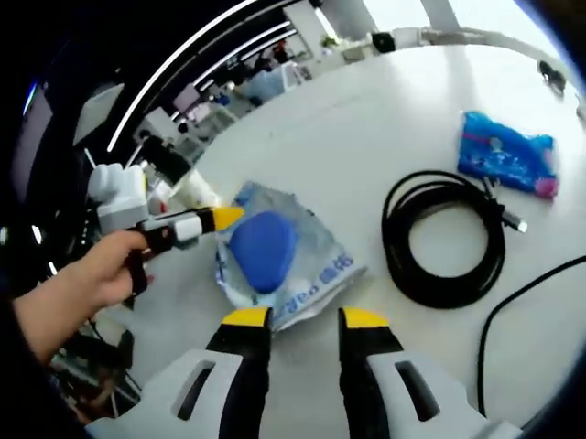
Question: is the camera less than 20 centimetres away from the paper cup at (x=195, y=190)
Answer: no

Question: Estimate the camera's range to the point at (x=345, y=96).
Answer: around 0.393 metres

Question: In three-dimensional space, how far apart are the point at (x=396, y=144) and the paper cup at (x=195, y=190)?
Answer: around 0.319 metres

